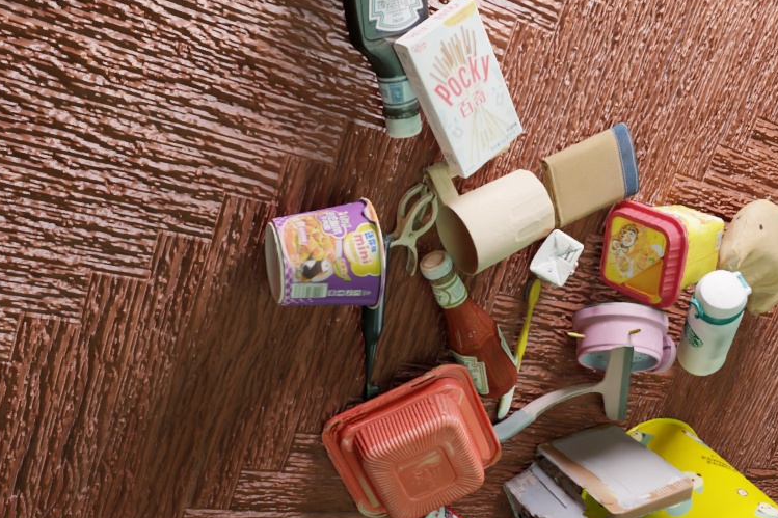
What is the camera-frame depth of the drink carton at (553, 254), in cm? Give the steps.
Opposite edges: (570, 236), (542, 281)
Actual size parallel to the image plane ~ 6.0 cm
Size in the image = sqrt((570 - 542)**2 + (281 - 236)**2) = 53 px
Focal length ~ 950 px
Depth = focal length * actual size / size in the image = 950 * 6.0 / 53 = 107.5 cm
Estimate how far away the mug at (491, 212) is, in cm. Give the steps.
Opposite edges: (436, 220), (555, 219)
Actual size parallel to the image plane ~ 12.8 cm
Size in the image = sqrt((555 - 436)**2 + (220 - 219)**2) = 119 px
Depth = focal length * actual size / size in the image = 950 * 12.8 / 119 = 102.2 cm
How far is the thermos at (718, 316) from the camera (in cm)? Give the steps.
Opposite edges: (728, 271), (693, 375)
Actual size parallel to the image plane ~ 13.9 cm
Size in the image = sqrt((728 - 693)**2 + (375 - 271)**2) = 110 px
Depth = focal length * actual size / size in the image = 950 * 13.9 / 110 = 120.0 cm
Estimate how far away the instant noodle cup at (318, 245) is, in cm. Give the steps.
Opposite edges: (265, 248), (385, 248)
Actual size parallel to the image plane ~ 11.8 cm
Size in the image = 385 - 265 = 120 px
Depth = focal length * actual size / size in the image = 950 * 11.8 / 120 = 93.4 cm
